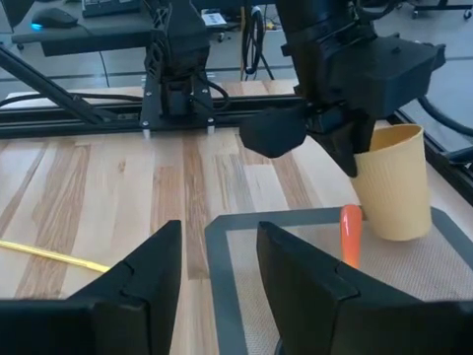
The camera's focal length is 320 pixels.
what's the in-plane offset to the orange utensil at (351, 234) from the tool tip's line right by 11.0 cm, then down by 6.6 cm
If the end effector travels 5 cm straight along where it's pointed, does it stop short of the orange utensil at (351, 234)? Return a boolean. true
